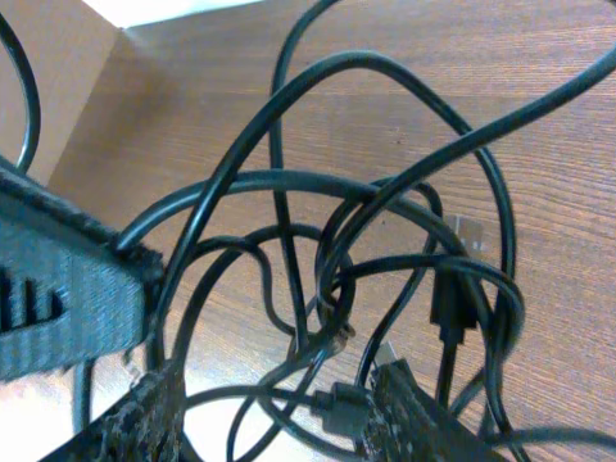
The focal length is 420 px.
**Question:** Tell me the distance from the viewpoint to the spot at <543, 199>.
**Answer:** Approximately 30.5 cm

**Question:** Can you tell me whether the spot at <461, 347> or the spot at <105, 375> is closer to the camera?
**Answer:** The spot at <461, 347>

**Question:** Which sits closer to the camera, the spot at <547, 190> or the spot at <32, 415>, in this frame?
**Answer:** The spot at <547, 190>

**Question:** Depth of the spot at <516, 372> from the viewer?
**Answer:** Approximately 27.7 cm

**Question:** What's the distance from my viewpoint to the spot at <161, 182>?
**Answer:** Approximately 56.9 cm

